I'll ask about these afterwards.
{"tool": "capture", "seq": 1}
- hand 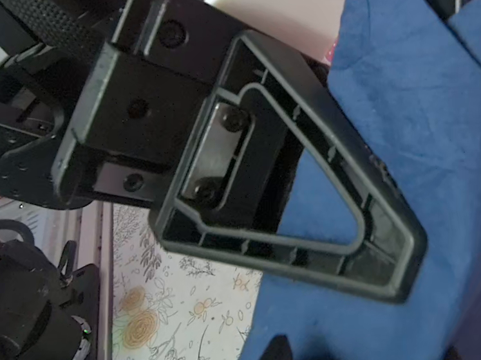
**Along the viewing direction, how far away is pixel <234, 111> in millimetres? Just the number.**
128

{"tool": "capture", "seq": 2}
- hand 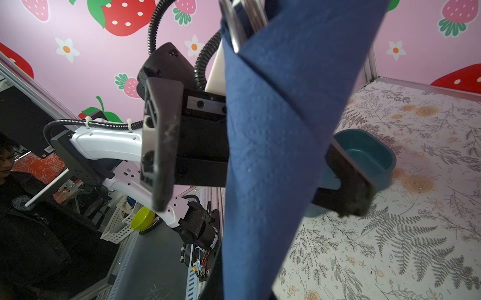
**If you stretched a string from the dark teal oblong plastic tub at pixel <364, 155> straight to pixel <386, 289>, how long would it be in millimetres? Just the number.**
272

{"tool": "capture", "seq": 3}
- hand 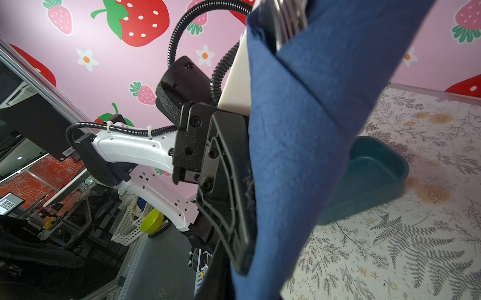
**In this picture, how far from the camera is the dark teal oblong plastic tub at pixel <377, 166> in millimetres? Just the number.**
426

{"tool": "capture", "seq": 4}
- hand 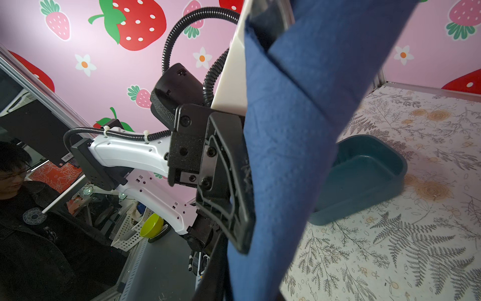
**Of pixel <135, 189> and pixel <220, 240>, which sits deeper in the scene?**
pixel <135, 189>

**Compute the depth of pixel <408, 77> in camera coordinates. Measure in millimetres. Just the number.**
561

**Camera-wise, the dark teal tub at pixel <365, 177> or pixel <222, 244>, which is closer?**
pixel <222, 244>

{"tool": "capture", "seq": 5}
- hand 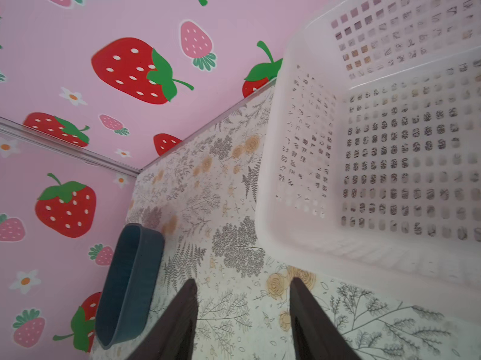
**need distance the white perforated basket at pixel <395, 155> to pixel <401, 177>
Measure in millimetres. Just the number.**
25

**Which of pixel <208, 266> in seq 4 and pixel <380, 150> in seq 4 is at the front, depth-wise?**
pixel <208, 266> in seq 4

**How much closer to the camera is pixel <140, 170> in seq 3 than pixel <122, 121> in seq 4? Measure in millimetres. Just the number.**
257

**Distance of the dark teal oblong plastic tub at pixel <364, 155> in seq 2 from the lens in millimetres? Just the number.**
439

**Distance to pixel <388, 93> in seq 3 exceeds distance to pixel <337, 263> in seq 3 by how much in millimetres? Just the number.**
252

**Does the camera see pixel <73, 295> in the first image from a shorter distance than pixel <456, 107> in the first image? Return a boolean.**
false

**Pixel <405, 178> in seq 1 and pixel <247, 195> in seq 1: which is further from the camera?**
pixel <247, 195> in seq 1

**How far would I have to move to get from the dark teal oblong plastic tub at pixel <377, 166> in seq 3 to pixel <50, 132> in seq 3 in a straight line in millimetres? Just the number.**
1122

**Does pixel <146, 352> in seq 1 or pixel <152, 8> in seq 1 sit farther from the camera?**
pixel <146, 352> in seq 1

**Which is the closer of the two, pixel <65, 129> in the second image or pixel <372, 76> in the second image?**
pixel <65, 129> in the second image

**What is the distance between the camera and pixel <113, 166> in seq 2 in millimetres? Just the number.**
361

